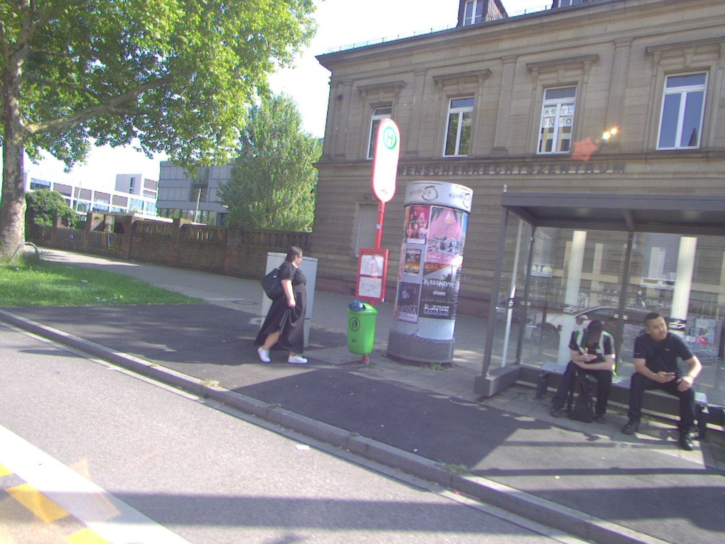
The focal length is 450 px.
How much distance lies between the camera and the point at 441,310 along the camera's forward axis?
6971mm

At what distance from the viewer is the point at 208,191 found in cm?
7874

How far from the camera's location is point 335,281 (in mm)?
18743

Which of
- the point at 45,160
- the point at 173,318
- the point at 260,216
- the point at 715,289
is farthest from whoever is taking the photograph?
the point at 260,216

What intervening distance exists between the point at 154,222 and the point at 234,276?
25.8 feet

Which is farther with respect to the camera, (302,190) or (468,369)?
(302,190)

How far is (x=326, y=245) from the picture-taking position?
62.8 feet

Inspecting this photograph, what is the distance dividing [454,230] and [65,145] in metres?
30.4

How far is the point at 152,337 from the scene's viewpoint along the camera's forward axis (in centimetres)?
725

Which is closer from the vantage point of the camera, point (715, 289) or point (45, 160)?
point (715, 289)

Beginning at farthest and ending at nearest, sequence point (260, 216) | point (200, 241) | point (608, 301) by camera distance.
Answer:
point (260, 216)
point (200, 241)
point (608, 301)

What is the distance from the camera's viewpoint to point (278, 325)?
6.05m

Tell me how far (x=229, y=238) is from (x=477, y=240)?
12728mm

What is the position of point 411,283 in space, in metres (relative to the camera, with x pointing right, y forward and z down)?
(0.79, 7.05, 0.17)

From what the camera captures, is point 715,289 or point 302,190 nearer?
point 715,289

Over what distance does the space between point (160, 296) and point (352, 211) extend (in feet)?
28.4

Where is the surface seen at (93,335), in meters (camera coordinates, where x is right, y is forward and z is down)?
(-4.07, 7.07, 0.93)

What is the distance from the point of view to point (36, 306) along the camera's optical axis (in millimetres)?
8937

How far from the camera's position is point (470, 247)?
50.5 feet

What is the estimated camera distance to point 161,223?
26.3 metres

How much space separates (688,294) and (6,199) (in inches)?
760

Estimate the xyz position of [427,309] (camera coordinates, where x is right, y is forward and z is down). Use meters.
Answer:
(1.03, 6.92, 0.57)

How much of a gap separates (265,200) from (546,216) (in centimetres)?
3315
